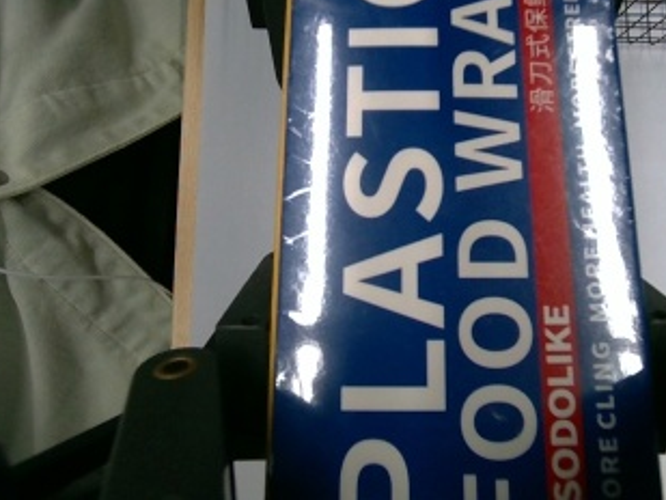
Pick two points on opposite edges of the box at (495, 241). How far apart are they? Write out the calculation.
Physical span ~ 4.5 cm
Edges: (279, 241), (634, 241)
Apparent span = 634 - 279 = 355 px
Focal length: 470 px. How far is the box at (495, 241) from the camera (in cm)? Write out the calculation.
Distance = focal length * physical span / apparent span = 470 * 4.5 / 355 = 6.0 cm
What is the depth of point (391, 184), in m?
0.06
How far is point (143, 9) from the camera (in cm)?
31.2
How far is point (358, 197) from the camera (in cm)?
6.0
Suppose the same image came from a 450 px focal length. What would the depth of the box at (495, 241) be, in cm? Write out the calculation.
Distance = focal length * physical span / apparent span = 450 * 4.5 / 355 = 5.7 cm
